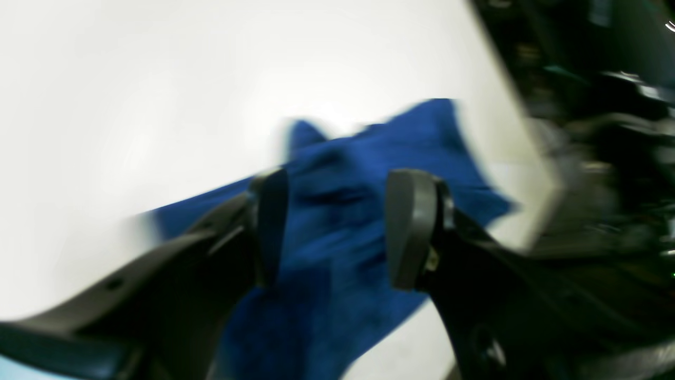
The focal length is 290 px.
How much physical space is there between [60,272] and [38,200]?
0.037 metres

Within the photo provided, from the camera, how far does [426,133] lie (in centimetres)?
31.1

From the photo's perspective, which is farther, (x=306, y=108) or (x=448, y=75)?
(x=448, y=75)

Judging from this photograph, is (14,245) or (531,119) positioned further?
(531,119)

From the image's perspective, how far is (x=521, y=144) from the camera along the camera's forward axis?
44.7 centimetres

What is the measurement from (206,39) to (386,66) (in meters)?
0.180

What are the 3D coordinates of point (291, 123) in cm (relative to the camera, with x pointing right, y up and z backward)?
(-4.1, 5.5, -22.7)

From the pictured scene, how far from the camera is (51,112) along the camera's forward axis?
14.8cm

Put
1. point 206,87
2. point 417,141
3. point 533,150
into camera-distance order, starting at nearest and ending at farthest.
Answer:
1. point 206,87
2. point 417,141
3. point 533,150

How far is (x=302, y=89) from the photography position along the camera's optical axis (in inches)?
9.44

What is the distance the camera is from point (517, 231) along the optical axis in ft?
1.248

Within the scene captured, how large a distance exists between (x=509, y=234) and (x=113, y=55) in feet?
1.391

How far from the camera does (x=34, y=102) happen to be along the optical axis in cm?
14.5

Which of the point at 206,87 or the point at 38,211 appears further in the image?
the point at 206,87

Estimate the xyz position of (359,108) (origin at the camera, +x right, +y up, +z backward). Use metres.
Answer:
(0.015, 0.080, -0.271)

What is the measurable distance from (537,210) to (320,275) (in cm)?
37.6

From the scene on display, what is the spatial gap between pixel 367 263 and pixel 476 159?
8.67 inches

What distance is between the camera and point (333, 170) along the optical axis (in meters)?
0.228

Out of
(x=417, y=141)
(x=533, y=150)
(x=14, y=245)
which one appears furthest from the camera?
(x=533, y=150)

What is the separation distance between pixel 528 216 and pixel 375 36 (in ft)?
1.053

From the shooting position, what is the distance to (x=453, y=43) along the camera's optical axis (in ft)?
1.315

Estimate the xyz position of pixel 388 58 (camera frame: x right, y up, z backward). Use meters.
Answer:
(0.050, 0.148, -0.314)

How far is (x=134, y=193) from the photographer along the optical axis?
16.0 centimetres
